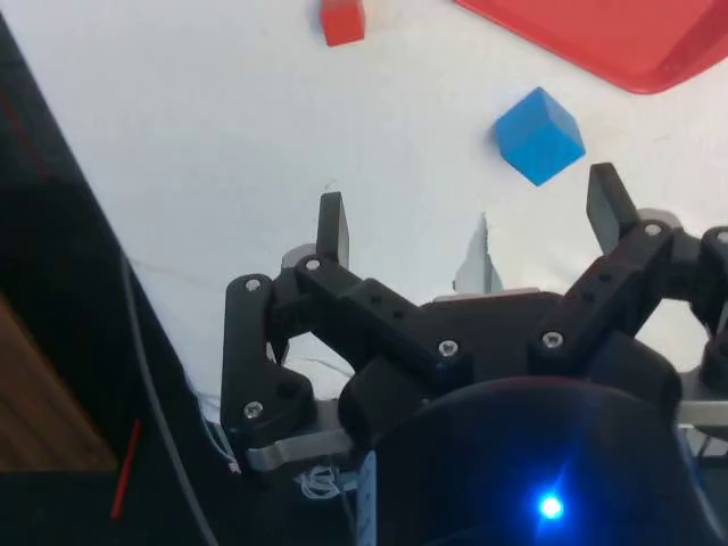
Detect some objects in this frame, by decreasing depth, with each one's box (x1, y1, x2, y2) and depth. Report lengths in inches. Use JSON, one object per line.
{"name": "blue cube", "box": [495, 88, 585, 185], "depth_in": 21.7}
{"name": "red plastic tray", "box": [455, 0, 728, 93], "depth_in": 21.4}

